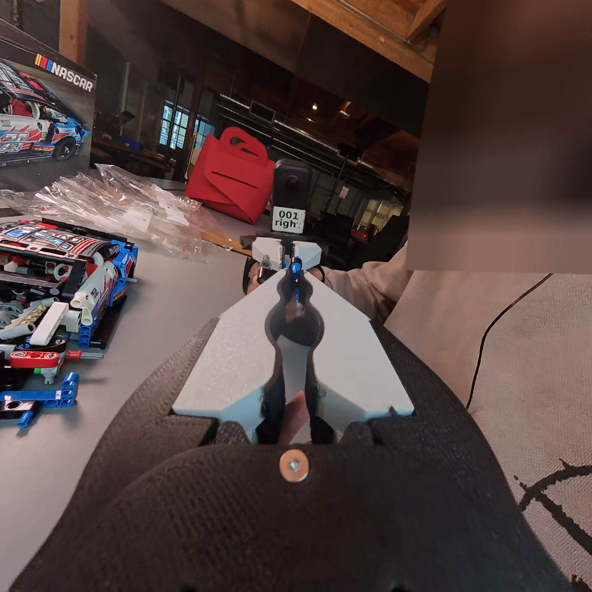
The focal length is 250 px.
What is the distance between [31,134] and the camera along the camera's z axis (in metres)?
0.444

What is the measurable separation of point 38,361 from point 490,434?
1.073ft

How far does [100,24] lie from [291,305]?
205.79 inches

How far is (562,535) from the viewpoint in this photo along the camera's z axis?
0.466 feet

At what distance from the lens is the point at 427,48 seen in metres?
3.130

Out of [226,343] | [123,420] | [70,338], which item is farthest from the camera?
[70,338]

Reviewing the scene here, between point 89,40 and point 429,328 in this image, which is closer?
point 429,328

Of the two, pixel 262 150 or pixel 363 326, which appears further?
pixel 262 150

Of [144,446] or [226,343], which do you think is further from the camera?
[226,343]

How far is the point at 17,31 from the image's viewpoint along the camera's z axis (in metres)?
0.382

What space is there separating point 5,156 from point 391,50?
167.67 inches

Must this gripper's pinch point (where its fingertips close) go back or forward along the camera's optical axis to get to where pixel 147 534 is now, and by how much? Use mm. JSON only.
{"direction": "back", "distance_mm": 111}

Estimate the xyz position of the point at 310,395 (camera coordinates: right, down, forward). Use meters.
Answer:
(0.004, 0.031, 0.077)

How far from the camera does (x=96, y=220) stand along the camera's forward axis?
455 millimetres

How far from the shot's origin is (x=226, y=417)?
63 millimetres

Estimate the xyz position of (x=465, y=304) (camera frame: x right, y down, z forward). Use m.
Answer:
(0.175, 0.009, 0.257)

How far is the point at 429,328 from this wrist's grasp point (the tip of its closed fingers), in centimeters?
20.4

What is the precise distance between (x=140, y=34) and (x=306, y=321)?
18.281 ft

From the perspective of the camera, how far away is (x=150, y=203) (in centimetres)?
50.7

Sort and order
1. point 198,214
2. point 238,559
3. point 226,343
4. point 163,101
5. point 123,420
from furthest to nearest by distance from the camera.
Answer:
point 163,101, point 198,214, point 226,343, point 123,420, point 238,559

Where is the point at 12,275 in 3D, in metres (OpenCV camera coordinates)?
(-0.220, -0.016, 0.192)

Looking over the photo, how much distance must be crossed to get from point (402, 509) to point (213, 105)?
6.401m

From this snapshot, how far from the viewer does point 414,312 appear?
1.024 feet

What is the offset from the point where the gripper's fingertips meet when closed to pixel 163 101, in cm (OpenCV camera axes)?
(-232.5, -338.5, 419.8)

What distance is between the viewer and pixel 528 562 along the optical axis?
4.2cm

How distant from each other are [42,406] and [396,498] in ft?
0.737

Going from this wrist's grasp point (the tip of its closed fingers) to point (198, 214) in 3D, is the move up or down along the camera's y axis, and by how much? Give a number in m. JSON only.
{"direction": "up", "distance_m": 0.190}
